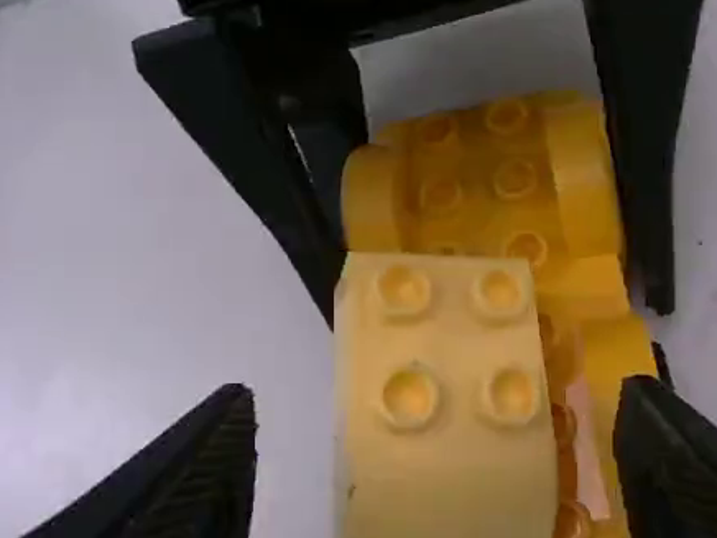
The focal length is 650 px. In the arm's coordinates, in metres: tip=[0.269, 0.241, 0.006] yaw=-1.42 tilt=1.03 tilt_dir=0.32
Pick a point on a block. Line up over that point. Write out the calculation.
Block: pixel (444, 415)
Where the gripper would land: (439, 416)
Error right in the picture ≈ 0.002 m
Error up in the picture ≈ 0.000 m
Picture right, in the arm's axes = (cos(yaw), sin(yaw)) = (cos(-1.42), sin(-1.42)) = (0.150, -0.989)
Picture up, in the arm's axes = (-sin(yaw), cos(yaw)) = (0.989, 0.150)
Move = error right · picture right + error up · picture up = 0.002 · (0.150, -0.989) + 0.000 · (0.989, 0.150) = (0.000, -0.002) m
Goal = tip + move = (0.269, 0.241) + (0.000, -0.002) = (0.269, 0.239) m
Length of the move = √(0.000² + (-0.002)²) = 0.002 m
Lined up before moving (within 0.02 m)? 0.002 < 0.02, so yes
